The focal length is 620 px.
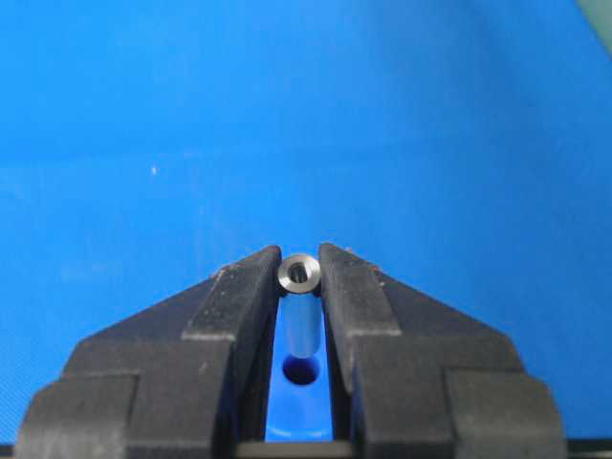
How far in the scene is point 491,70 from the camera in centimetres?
37.3

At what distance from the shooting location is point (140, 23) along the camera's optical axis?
1.226 ft

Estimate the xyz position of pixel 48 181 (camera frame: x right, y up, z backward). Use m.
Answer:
(-0.125, 0.028, -0.305)

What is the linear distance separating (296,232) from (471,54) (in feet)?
0.57

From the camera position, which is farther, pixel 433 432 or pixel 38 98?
pixel 38 98

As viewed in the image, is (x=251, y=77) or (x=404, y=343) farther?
(x=251, y=77)

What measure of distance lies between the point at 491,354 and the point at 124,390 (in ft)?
0.15

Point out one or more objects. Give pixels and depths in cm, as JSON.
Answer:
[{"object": "shaft", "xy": [298, 272], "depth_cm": 15.6}]

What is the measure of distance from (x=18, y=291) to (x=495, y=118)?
263 mm

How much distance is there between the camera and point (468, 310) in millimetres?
283

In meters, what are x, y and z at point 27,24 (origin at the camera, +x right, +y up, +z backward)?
(-0.162, 0.126, -0.366)

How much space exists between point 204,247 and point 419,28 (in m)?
0.21

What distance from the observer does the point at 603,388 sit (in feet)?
0.88

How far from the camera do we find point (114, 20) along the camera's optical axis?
0.37 metres

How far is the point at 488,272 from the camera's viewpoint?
0.969 ft

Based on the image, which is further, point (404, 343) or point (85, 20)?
point (85, 20)

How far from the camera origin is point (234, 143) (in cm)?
32.7

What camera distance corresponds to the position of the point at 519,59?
380 mm
